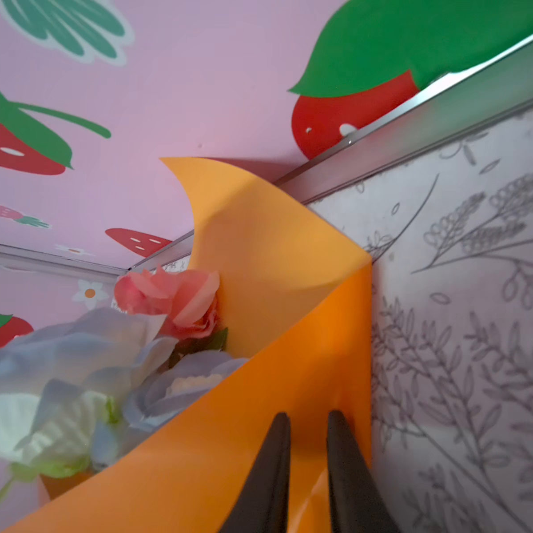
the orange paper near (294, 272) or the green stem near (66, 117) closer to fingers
The orange paper.
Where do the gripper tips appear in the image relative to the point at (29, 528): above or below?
Above.
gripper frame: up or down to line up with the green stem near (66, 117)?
Up.
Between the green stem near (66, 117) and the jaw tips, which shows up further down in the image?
The jaw tips.
